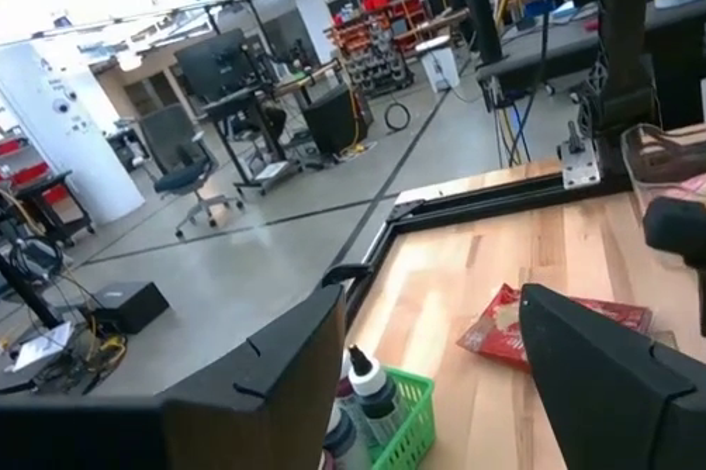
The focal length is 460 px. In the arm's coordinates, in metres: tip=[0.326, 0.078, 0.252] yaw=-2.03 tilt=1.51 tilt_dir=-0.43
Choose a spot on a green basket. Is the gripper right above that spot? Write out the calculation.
Green basket: pixel (419, 436)
Where the gripper would land: below the picture
Error right in the picture ≈ -0.082 m
Error up in the picture ≈ 0.179 m
Picture right, in the arm's axes = (cos(yaw), sin(yaw)) = (cos(-2.03), sin(-2.03)) = (-0.443, -0.896)
Picture up, in the arm's axes = (-sin(yaw), cos(yaw)) = (0.896, -0.443)
Move = error right × picture right + error up × picture up = -0.082 × (-0.443, -0.896) + 0.179 × (0.896, -0.443) = (0.197, -0.006) m
Target = tip + move = (0.326, 0.078) + (0.197, -0.006) = (0.523, 0.072) m
Length of the move = √(0.197² + (-0.006)²) = 0.197 m
Lined up (within 0.02 m)? 0.197 ≥ 0.02, so no
